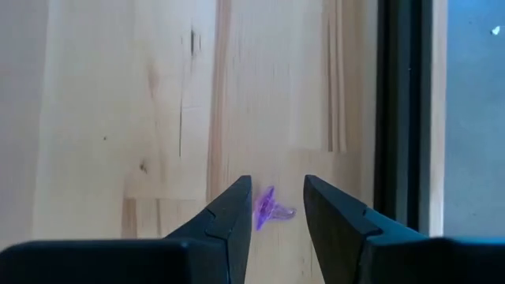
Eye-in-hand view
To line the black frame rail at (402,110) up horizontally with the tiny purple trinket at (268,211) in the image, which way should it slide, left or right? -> left
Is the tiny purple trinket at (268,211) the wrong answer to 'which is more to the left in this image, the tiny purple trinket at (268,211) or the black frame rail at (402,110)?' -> no
